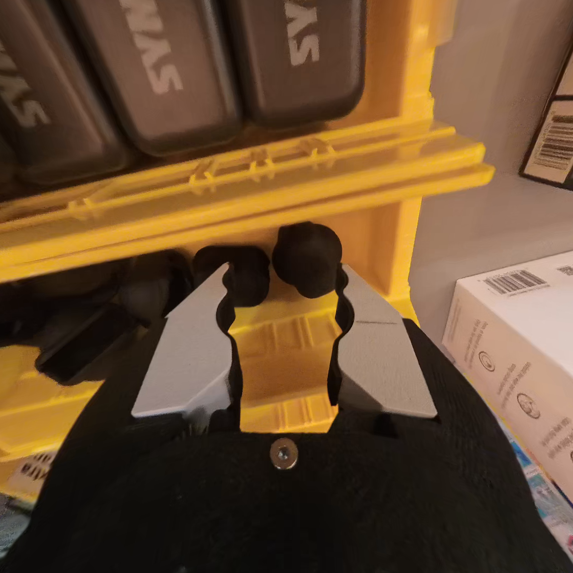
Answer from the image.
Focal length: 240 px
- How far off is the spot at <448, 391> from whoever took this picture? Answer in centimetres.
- 6.6 centimetres
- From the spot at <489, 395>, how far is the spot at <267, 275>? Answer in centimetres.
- 24.6 centimetres
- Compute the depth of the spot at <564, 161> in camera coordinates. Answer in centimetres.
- 14.9 centimetres
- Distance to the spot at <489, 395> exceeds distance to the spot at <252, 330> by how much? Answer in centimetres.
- 5.7 centimetres
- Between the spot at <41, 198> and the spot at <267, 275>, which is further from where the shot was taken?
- the spot at <267, 275>
